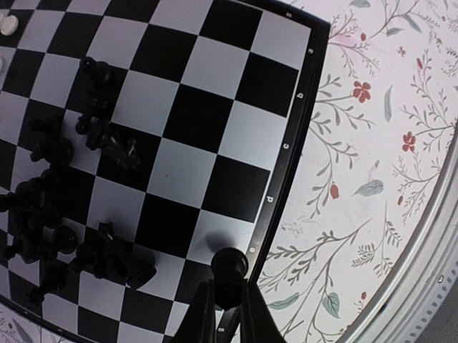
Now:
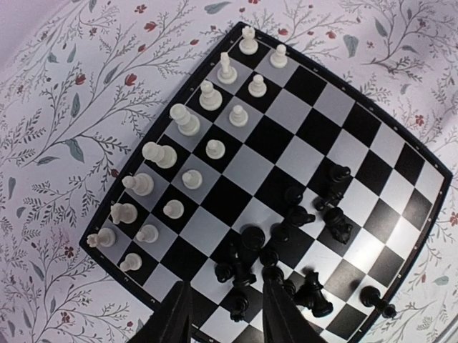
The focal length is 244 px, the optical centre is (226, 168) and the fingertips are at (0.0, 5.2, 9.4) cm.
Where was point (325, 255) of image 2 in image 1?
[119, 194]
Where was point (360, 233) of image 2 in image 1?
[162, 147]
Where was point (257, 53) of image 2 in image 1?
out of view
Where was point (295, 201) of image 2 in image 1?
[54, 133]
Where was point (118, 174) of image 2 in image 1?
out of view
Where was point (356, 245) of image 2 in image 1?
[162, 167]
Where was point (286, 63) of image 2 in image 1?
out of view
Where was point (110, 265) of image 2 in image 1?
out of view
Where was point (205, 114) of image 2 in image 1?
out of view
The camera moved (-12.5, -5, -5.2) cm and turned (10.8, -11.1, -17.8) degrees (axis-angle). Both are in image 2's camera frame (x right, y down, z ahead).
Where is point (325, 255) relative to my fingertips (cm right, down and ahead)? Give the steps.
Same point in image 1: (119, 194)
Lens distortion: too large to triangulate
Depth ≈ 18.6 cm
Right of the camera ≈ 8.4 cm
Down from the camera ≈ 7.4 cm
From the fingertips = (right, down, depth) − fingertips = (8.4, 7.4, 18.6) − (0.0, 5.2, 9.4) = (8.4, 2.2, 9.2) cm
Would the fingertips close on that exact spot? no
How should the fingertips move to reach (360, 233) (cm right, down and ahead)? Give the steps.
Same point in image 1: (162, 147)
Lens distortion: too large to triangulate
Depth ≈ 18.6 cm
Right of the camera ≈ 11.6 cm
Down from the camera ≈ 5.7 cm
From the fingertips = (right, down, depth) − fingertips = (11.6, 5.7, 18.6) − (0.0, 5.2, 9.4) = (11.6, 0.5, 9.2) cm
Would the fingertips close on that exact spot? no
